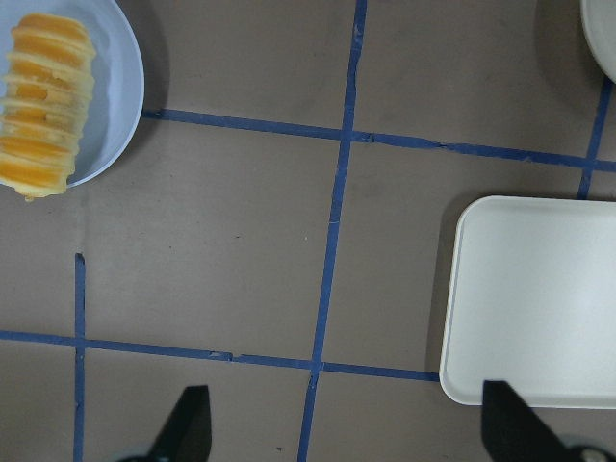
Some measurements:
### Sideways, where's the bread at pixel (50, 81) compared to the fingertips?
To line the gripper up with the bread at pixel (50, 81), it needs to move 225 millimetres left.

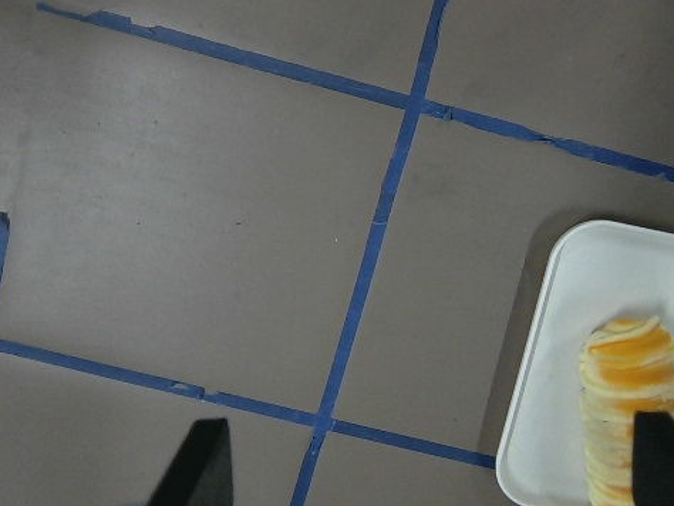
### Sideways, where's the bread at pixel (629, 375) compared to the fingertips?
To line the gripper up with the bread at pixel (629, 375), it needs to move 152 millimetres right.

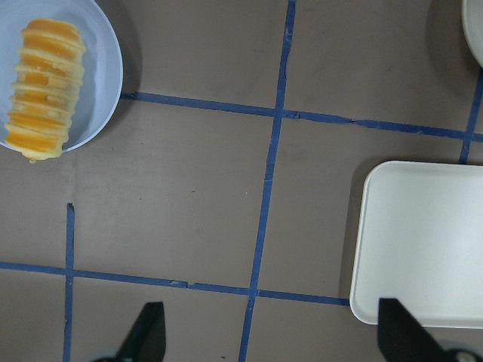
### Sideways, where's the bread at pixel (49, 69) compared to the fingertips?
To line the gripper up with the bread at pixel (49, 69), it needs to move 218 millimetres left.

